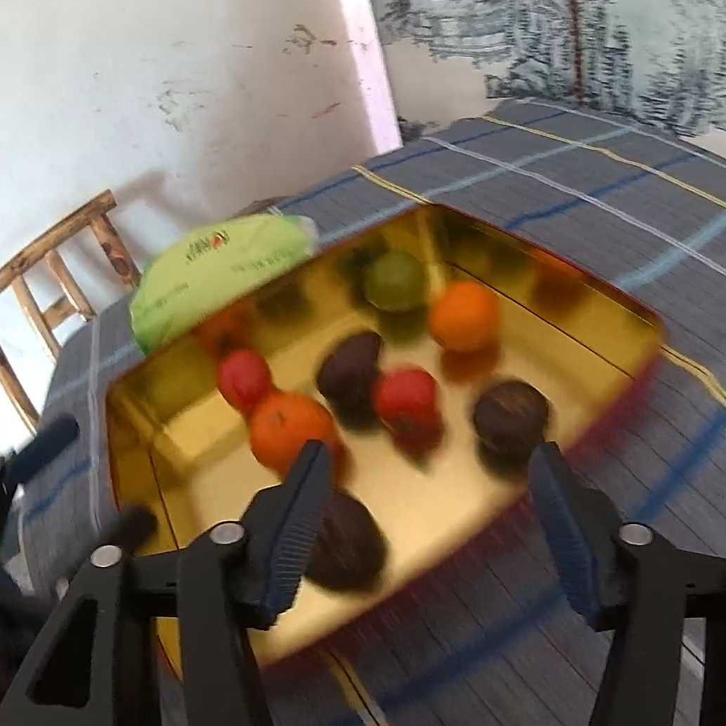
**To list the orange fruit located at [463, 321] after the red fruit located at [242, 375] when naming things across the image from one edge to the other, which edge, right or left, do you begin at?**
left

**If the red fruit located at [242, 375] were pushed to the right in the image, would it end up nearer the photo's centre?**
yes

